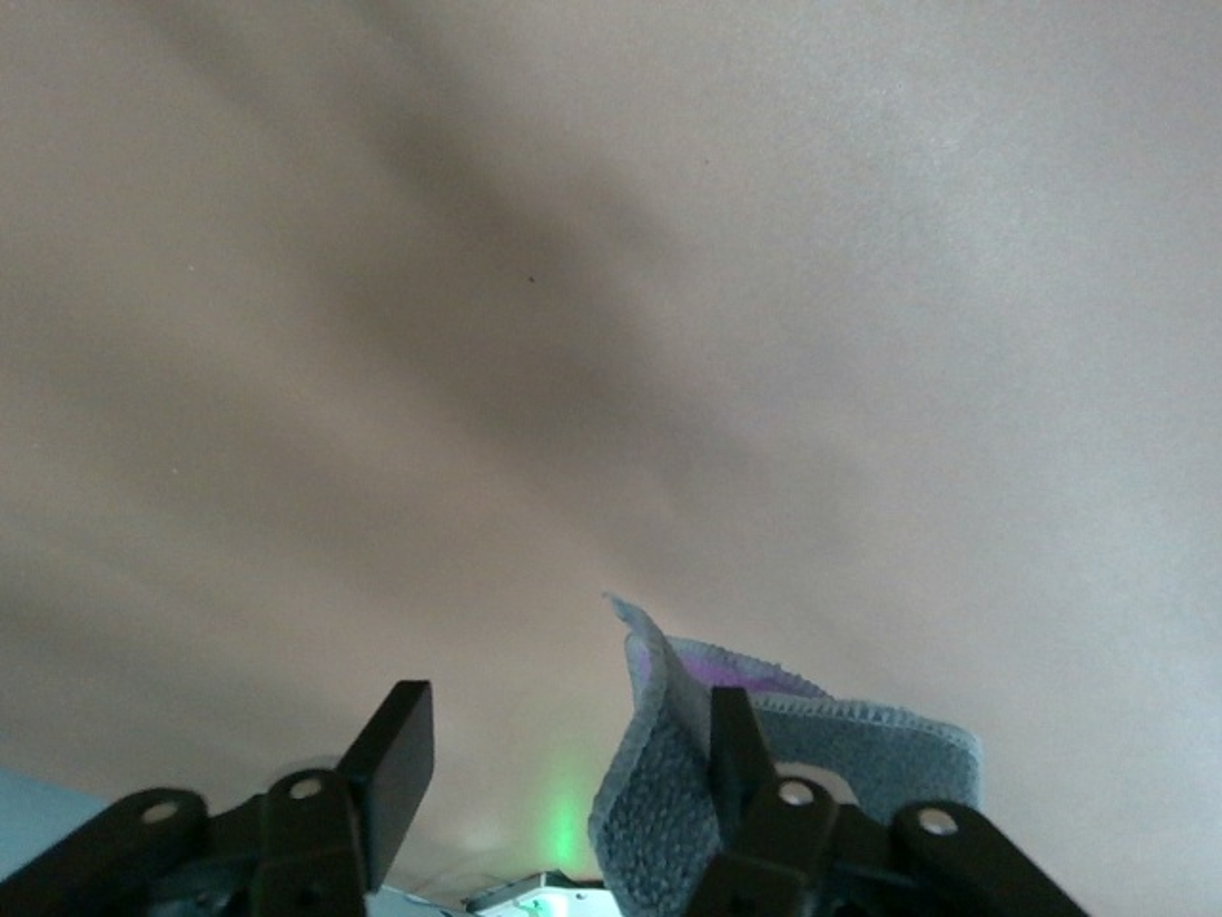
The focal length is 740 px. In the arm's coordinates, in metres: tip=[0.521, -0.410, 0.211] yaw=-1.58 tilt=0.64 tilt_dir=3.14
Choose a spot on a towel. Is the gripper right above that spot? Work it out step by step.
Towel: pixel (652, 820)
Where the gripper would land: (585, 289)
Error right in the image ≈ 0.017 m
Error up in the image ≈ -0.018 m
Image right, in the arm's axes = (cos(yaw), sin(yaw)) = (cos(-1.58), sin(-1.58)) = (-0.009, -1.000)
Image up, in the arm's axes = (-sin(yaw), cos(yaw)) = (1.000, -0.009)
Move = error right × image right + error up × image up = 0.017 × (-0.009, -1.000) + (-0.018) × (1.000, -0.009) = (-0.018, -0.017) m
New position = tip + move = (0.521, -0.410) + (-0.018, -0.017) = (0.503, -0.427) m
Length of the move = √((-0.018)² + (-0.017)²) = 0.025 m
Lined up (within 0.02 m)? 0.025 ≥ 0.02, so no
